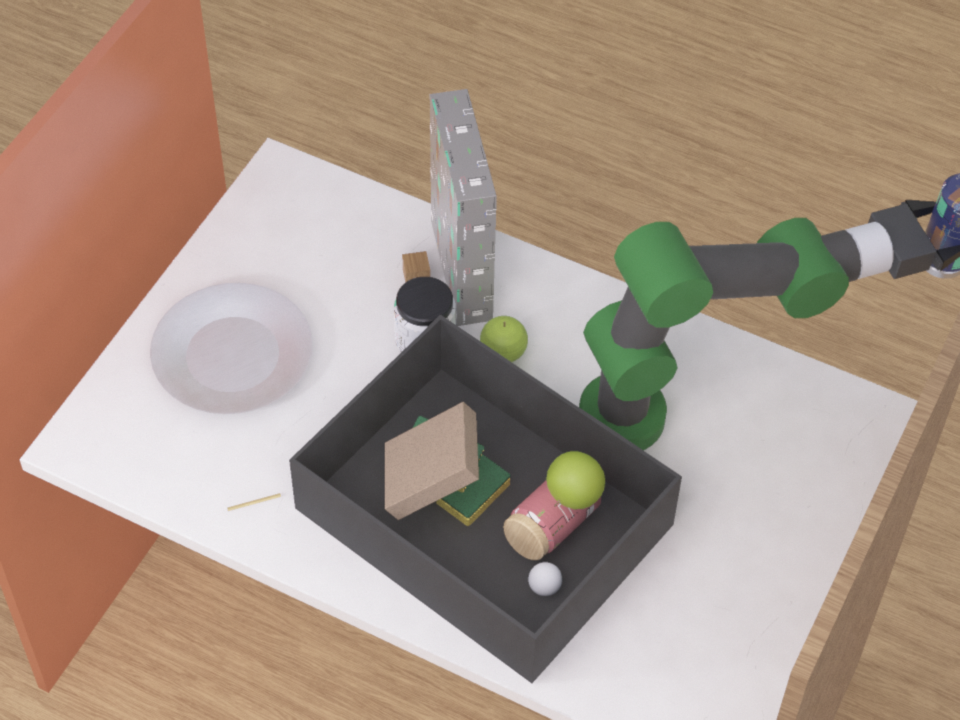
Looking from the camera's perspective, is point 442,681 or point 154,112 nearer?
point 154,112

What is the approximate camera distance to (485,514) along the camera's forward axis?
2.65 metres

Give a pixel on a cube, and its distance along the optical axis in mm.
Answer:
[415, 265], 2848 mm

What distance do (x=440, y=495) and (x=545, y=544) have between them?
15.5cm

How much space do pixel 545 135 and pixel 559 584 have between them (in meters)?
1.70

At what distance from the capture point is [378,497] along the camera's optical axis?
2662mm

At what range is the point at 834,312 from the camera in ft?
12.57

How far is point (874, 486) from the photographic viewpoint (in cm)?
268.5

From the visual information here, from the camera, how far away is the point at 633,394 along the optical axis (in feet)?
8.54

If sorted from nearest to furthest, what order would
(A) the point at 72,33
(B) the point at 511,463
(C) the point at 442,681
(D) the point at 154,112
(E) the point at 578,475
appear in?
(E) the point at 578,475
(B) the point at 511,463
(D) the point at 154,112
(C) the point at 442,681
(A) the point at 72,33

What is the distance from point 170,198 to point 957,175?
1.17 meters

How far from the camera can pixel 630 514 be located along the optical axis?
2651mm

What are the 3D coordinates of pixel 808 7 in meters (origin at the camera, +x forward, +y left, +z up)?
(4.305, -0.704, 0.755)

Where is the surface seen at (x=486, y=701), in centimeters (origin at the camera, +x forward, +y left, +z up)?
(335.0, -1.1, -56.9)

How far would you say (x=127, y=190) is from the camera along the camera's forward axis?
2.90 meters

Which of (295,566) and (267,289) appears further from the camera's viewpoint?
(267,289)

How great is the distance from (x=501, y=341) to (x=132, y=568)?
103.5 centimetres

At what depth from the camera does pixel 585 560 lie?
8.563 ft

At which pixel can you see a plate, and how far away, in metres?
[231,348], 2.799 metres
